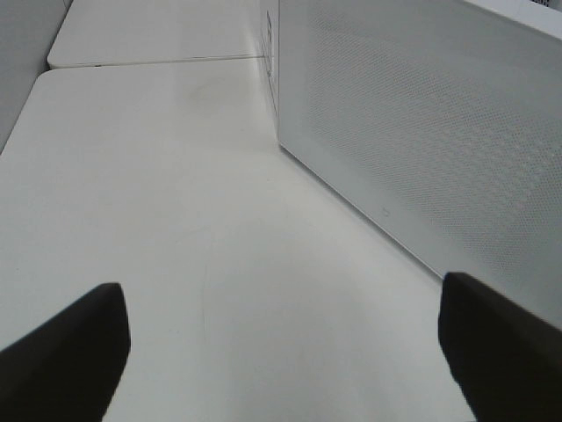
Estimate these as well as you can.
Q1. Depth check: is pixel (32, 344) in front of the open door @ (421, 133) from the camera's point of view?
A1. Yes

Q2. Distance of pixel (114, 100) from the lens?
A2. ~63.0 centimetres

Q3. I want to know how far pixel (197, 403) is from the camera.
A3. ~34.5 centimetres

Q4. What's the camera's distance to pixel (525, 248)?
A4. ~32.1 centimetres

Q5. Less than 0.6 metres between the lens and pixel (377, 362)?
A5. Yes

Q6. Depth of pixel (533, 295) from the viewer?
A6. ~33.5 centimetres

